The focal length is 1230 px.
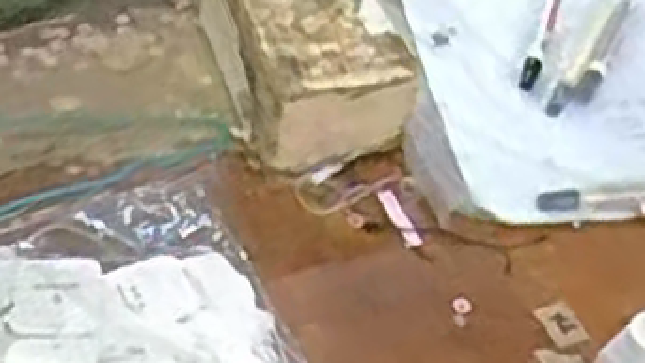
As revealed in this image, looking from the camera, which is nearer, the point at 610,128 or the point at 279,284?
the point at 279,284

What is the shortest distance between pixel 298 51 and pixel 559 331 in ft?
0.785

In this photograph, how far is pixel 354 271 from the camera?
2.535 feet

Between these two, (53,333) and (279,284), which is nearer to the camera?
(53,333)

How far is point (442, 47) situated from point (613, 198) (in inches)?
7.00

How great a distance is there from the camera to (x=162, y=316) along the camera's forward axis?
2.289ft

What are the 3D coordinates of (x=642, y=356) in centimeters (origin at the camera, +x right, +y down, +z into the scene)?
(16.7, 9.1, 64.6)

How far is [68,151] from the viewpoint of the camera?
816mm

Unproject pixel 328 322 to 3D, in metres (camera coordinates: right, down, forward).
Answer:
(0.003, 0.084, 0.735)

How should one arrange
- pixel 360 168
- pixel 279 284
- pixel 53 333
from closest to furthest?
pixel 53 333 < pixel 279 284 < pixel 360 168

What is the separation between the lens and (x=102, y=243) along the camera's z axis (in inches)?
29.85

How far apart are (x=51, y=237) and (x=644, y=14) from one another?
502 mm

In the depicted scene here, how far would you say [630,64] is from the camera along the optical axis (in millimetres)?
925

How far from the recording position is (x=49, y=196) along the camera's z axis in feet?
2.581

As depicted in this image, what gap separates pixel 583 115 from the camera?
89.2cm

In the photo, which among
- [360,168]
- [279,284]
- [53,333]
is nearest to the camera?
[53,333]

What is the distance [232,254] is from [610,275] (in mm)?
242

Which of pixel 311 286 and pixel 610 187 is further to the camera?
pixel 610 187

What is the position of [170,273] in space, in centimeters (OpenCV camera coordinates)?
(-9.0, 5.4, 72.7)

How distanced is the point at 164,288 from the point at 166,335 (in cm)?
3.6

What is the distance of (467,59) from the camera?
913mm

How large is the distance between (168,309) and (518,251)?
237mm

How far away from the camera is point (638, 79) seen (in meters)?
0.916
